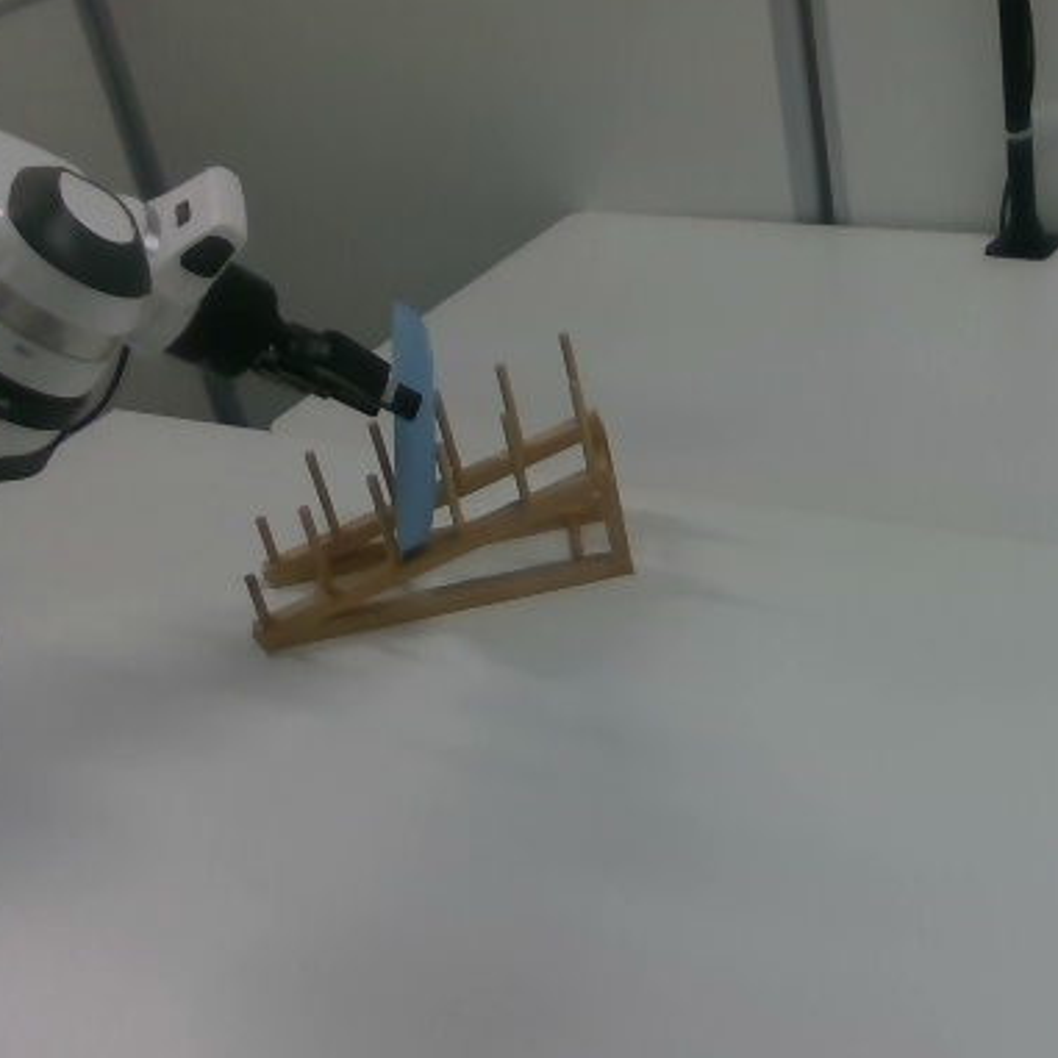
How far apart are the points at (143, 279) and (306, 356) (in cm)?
16.9
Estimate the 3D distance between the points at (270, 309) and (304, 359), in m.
0.04
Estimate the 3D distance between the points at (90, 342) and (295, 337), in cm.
18.6
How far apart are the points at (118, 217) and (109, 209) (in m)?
0.007
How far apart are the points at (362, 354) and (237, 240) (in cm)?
12.1
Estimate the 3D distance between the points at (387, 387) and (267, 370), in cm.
8.2
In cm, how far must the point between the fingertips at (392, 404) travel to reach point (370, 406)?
2.5
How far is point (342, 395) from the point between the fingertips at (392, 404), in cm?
3.7
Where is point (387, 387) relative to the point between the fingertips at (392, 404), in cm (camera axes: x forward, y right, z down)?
-4.3, 0.6, -0.7
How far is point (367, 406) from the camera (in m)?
1.26
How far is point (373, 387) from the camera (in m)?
1.18
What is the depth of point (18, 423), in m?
0.99
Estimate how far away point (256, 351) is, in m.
1.14
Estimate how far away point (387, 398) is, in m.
1.20
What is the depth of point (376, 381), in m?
1.18
